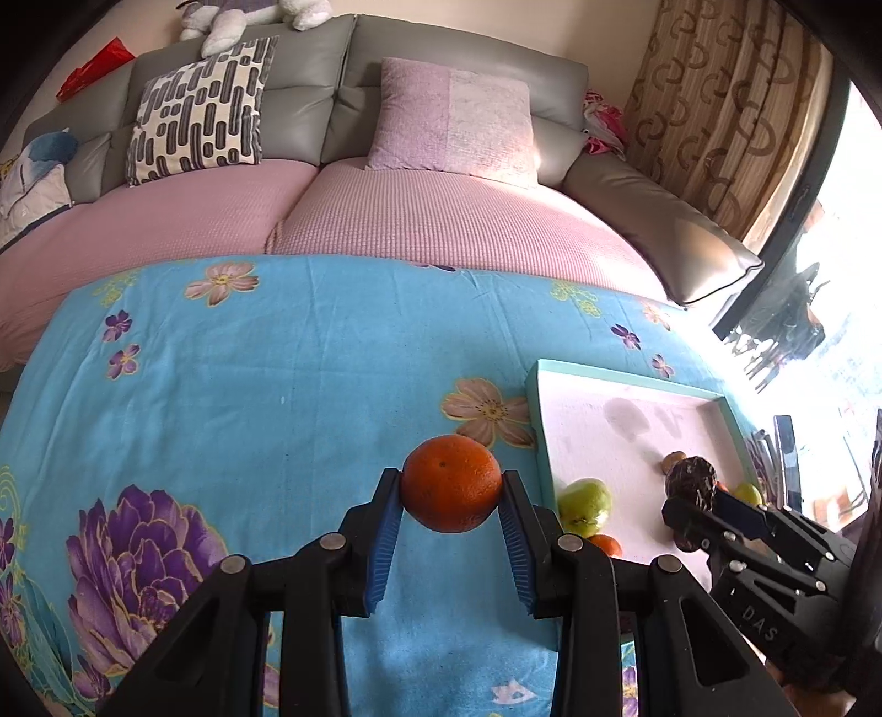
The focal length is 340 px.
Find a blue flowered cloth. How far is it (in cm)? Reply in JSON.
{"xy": [197, 412], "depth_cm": 21.1}
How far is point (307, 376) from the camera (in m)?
0.257
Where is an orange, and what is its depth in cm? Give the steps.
Location: (451, 479)
Edge pixels: (401, 483), (501, 483)
Size in pixels = 501 − 401 = 100 px
True size ≈ 3.4 cm
Distance = focal length × true size ÷ size in pixels = 340 × 3.4 ÷ 100 = 11.6 cm
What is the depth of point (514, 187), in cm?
67.3
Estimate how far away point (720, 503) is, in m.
0.149
